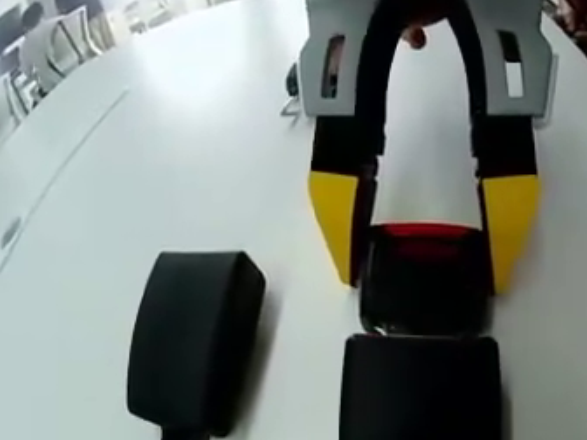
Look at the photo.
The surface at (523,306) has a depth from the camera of 130 mm.
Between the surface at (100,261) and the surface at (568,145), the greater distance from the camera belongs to the surface at (100,261).
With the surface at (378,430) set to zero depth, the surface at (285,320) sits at 69 mm.
